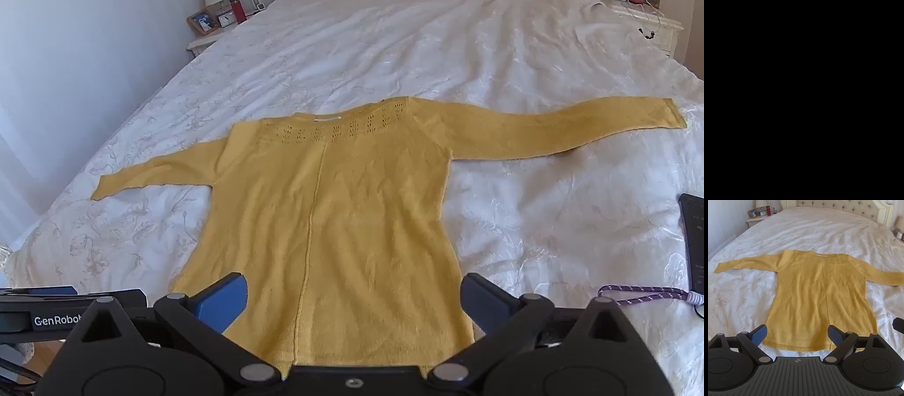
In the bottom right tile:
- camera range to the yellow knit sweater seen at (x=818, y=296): 42 cm.
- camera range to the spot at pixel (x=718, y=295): 37 cm.
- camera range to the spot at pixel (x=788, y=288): 44 cm.
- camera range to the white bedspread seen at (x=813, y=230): 78 cm.
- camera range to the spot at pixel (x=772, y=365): 5 cm.
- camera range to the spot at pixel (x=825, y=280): 46 cm.
